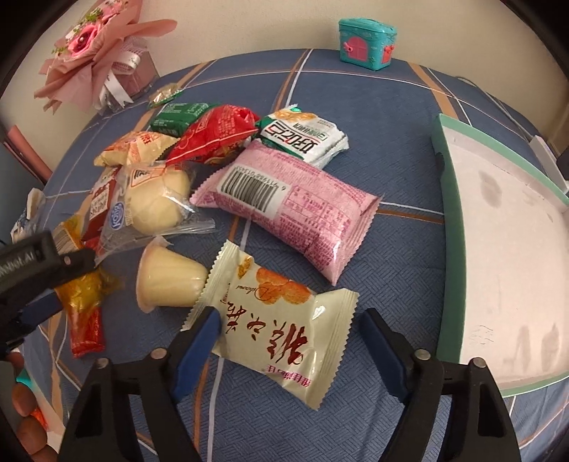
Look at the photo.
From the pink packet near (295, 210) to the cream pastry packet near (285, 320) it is 2.2 inches.
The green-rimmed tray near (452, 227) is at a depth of 4.5 inches.
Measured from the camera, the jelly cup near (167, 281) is 4.2 inches away.
